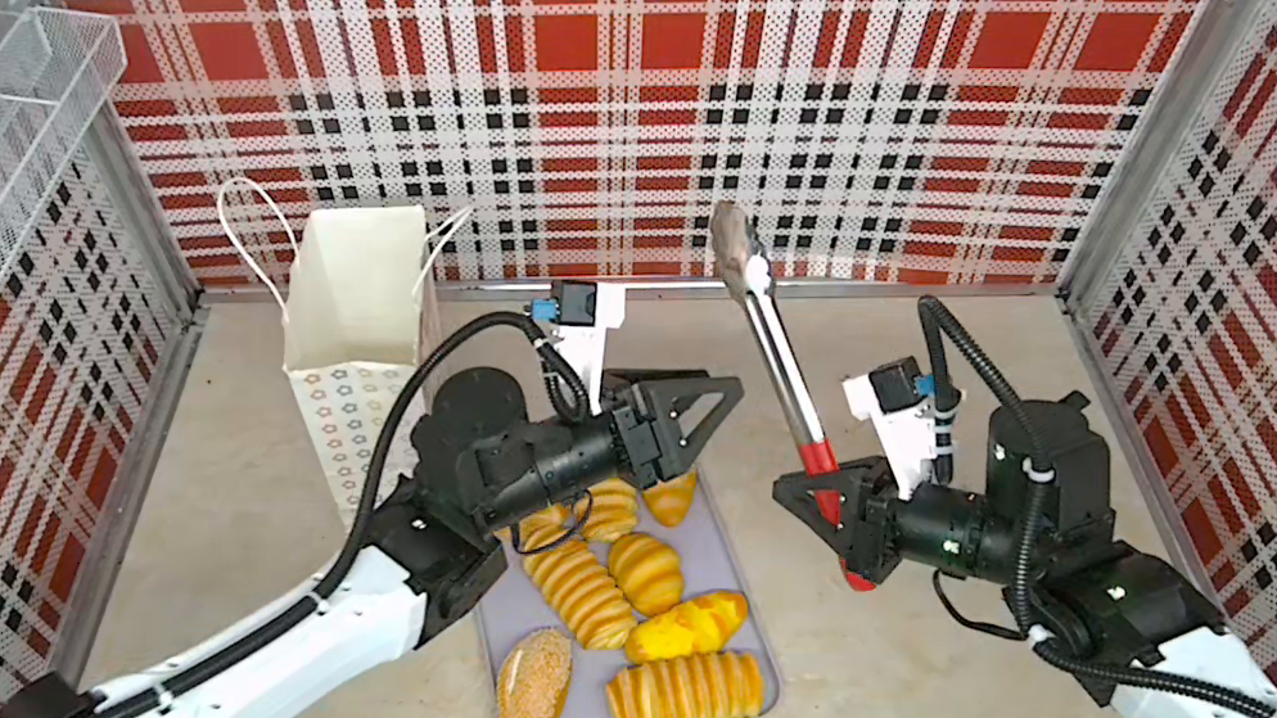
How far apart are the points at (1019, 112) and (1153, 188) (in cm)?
18.8
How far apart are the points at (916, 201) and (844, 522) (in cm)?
65.5
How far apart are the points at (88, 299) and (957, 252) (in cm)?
106.9
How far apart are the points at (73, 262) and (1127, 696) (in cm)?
105.4
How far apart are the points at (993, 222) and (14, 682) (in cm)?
122.1
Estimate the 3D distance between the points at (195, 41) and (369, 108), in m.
0.19
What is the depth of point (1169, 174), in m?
1.08
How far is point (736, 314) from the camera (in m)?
0.70
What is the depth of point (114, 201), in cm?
110.7
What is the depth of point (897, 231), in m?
1.23
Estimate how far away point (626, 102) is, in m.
1.07
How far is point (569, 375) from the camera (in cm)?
62.5
